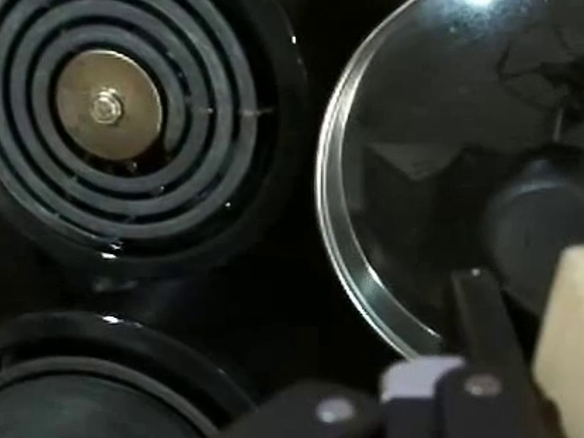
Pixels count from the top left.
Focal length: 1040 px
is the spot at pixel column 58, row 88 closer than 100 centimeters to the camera Yes
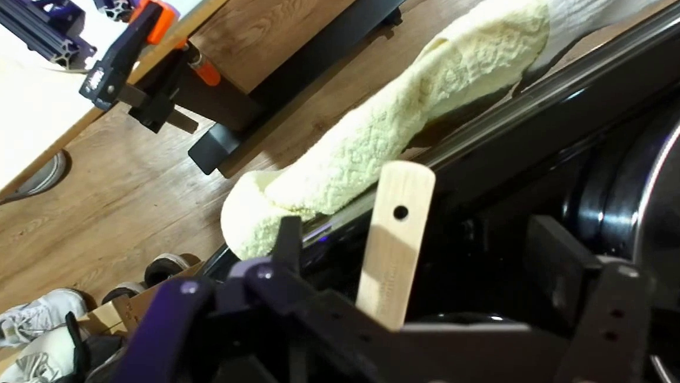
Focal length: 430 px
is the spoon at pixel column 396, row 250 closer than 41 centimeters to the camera Yes
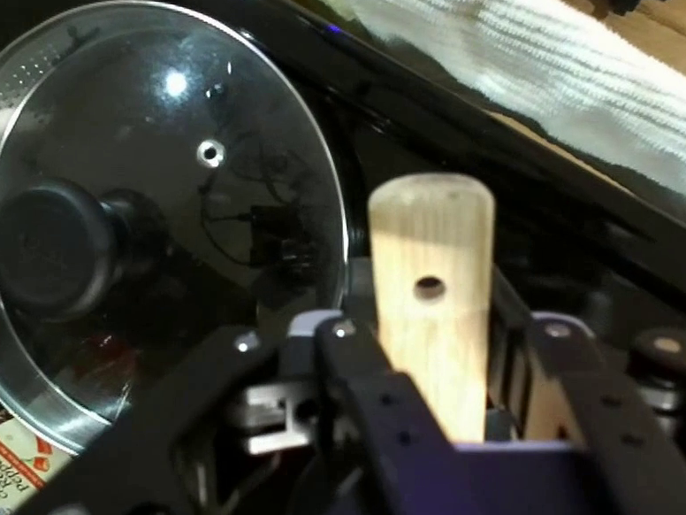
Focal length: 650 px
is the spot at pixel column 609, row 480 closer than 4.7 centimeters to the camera No
